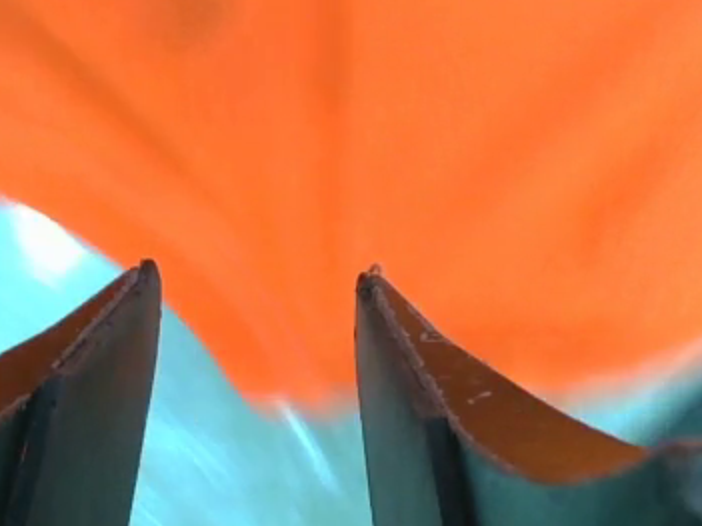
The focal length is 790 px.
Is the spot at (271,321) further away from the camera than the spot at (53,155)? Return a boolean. True
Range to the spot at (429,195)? 267 mm
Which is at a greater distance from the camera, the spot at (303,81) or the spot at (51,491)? The spot at (303,81)
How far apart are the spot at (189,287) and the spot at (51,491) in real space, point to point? 171 mm
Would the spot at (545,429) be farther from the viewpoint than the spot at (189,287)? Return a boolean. False
